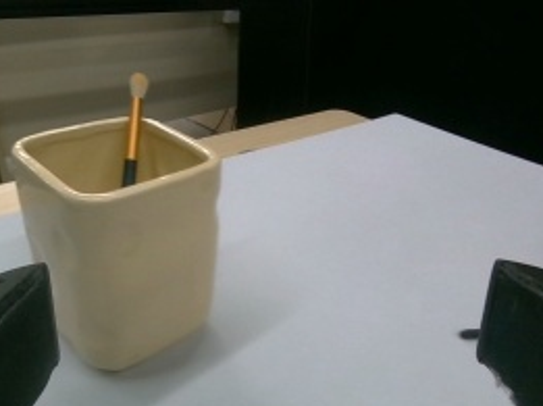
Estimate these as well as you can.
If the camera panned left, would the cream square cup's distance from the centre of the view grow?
no
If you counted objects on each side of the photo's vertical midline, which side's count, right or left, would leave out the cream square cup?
right
